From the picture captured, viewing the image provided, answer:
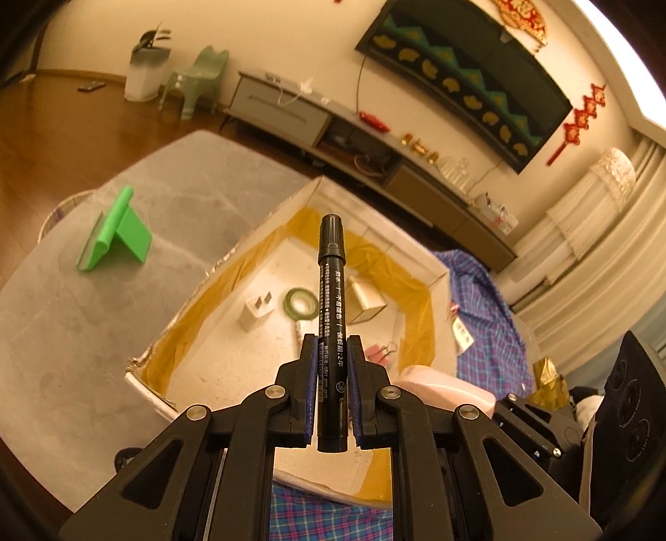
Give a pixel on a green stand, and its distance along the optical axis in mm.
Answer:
(136, 232), 237 mm

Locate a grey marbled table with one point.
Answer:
[62, 333]

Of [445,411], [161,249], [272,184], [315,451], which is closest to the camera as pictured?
[445,411]

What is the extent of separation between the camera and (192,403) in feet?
0.637

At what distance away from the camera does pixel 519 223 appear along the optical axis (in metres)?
1.742

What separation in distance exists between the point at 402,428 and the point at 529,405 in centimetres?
13.8

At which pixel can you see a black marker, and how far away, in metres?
(331, 300), 0.128 metres

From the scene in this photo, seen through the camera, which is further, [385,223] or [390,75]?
[390,75]

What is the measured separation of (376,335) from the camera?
1.181 feet

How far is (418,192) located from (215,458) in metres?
1.587

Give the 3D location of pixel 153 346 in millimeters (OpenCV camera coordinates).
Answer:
(-97, 39, 114)

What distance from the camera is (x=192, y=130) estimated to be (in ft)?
4.181

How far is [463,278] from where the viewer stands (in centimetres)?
58.8

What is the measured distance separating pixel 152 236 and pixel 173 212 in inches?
2.30

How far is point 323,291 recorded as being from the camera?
0.132 metres

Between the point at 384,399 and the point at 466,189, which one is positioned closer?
the point at 384,399

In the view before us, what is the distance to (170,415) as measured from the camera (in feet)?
0.318

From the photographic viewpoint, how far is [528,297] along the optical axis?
1.724 m

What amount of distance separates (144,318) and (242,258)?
0.132m

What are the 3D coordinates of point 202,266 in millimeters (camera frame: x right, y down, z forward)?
(-157, -12, 292)
